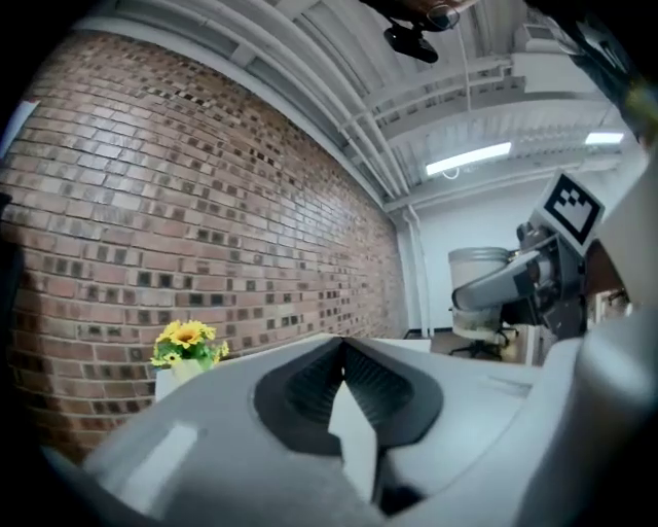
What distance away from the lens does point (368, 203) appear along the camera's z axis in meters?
1.942

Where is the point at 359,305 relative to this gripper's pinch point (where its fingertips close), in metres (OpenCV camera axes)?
(0.195, 0.327, 1.160)

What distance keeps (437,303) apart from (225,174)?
10.287ft

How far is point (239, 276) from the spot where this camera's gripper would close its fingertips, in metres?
0.587

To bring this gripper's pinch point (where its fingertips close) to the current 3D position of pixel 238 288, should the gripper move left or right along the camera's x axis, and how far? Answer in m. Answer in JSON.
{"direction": "left", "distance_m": 0.386}

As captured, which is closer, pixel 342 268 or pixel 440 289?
pixel 342 268

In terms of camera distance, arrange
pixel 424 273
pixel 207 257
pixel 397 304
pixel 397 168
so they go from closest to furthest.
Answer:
pixel 207 257, pixel 397 168, pixel 397 304, pixel 424 273

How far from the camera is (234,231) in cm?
56.2

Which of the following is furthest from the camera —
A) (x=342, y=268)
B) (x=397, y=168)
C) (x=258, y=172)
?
(x=397, y=168)

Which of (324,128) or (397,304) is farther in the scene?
(397,304)

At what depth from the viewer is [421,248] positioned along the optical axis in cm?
257.8

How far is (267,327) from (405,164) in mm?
2695

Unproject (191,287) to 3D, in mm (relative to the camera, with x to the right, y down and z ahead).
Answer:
(-478, 92, 402)

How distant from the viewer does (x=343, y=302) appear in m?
1.096

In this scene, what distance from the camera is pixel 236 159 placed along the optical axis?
58.8 centimetres

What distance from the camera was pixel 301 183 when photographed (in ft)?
3.105

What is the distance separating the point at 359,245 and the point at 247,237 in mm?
1052

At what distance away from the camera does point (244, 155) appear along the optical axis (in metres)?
0.620

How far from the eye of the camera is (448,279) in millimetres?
2337

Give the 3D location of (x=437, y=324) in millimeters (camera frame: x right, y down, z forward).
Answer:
(1805, 1144, 2335)

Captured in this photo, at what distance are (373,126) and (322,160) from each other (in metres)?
0.616

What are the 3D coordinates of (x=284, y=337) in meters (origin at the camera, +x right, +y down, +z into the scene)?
(-0.238, 0.359, 0.659)

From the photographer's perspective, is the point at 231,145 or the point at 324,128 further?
the point at 324,128

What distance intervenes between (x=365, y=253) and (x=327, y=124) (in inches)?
60.71

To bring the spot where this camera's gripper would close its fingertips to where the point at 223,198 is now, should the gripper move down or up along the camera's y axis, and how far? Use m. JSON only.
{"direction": "up", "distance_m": 0.309}

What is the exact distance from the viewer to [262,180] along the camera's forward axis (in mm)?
702

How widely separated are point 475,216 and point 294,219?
3.121 m
